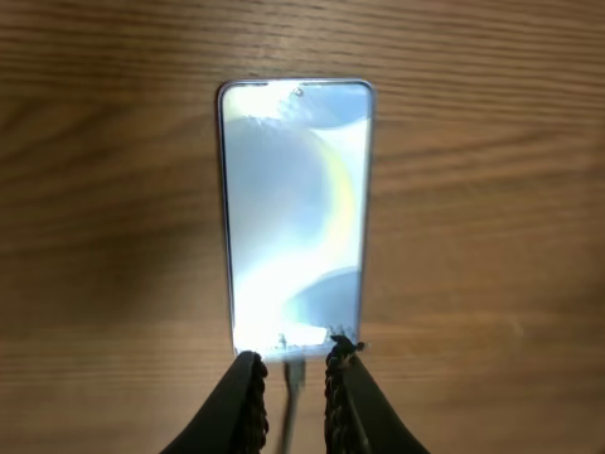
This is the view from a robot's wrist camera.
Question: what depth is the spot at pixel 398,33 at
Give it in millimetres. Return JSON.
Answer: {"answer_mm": 200}

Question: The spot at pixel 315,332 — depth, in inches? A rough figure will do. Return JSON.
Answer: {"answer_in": 10}

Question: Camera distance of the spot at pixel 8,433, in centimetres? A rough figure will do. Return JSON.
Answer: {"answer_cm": 23}

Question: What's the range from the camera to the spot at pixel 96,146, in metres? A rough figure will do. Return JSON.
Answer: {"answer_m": 0.19}

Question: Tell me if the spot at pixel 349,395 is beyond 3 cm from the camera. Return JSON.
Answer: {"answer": true}

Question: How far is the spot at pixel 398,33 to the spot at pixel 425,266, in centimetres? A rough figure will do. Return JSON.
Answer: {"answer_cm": 13}

